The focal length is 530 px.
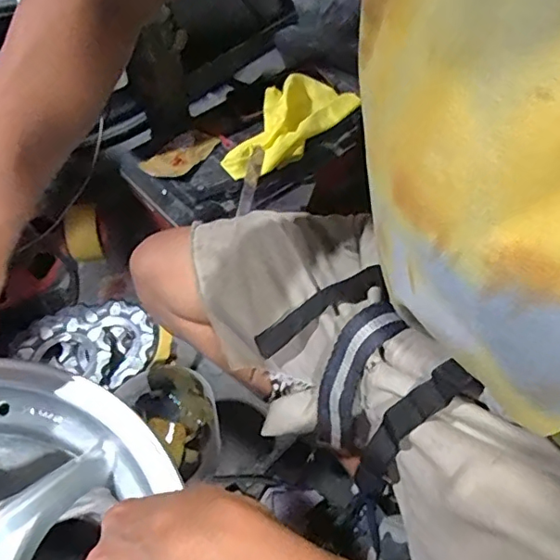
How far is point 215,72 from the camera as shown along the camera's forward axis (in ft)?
2.923

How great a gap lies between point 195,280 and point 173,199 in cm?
19.1

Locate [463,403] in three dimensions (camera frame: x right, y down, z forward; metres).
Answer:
(0.128, 0.086, 0.369)

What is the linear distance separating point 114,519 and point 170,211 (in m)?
0.519

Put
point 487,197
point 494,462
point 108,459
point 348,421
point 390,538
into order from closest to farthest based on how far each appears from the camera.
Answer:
point 487,197, point 494,462, point 108,459, point 348,421, point 390,538

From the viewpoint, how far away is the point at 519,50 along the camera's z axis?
187 millimetres

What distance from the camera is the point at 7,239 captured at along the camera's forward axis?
1.277 feet

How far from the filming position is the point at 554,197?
0.646 ft

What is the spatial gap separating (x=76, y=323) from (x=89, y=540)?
1.133 feet

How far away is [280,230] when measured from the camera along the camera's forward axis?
584 mm

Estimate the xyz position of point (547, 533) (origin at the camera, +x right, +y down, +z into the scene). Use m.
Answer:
(0.143, 0.135, 0.283)

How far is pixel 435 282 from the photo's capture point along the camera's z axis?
0.869 feet

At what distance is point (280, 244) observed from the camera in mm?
570

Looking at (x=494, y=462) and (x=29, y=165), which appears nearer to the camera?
(x=494, y=462)

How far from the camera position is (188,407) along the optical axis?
0.701m

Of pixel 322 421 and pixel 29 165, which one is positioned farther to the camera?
pixel 322 421

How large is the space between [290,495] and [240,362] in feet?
0.653

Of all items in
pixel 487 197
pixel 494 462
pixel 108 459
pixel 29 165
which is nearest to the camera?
pixel 487 197

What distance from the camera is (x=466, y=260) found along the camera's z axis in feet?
0.787

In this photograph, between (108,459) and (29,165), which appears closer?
(29,165)

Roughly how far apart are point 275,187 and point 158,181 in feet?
0.550

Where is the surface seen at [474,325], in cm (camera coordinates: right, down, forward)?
(9.4, 2.2, 25.5)

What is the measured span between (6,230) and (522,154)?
13.57 inches
